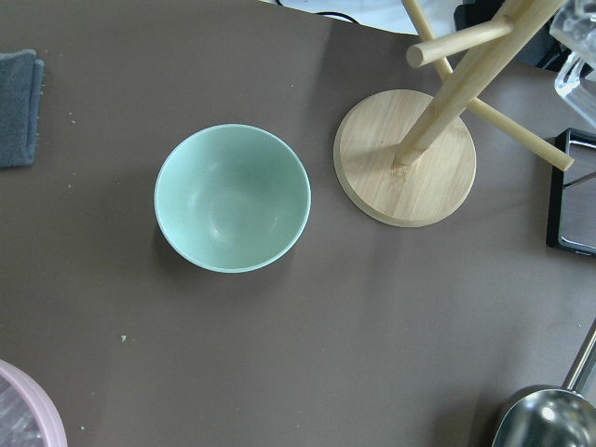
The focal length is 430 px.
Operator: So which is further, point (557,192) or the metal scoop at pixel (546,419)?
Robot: The farther one is point (557,192).
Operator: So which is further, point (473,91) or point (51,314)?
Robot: The farther one is point (51,314).
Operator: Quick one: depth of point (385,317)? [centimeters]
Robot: 41.6 cm, roughly.
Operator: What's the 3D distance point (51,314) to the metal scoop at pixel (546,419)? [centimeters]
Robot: Just about 45.4 cm.
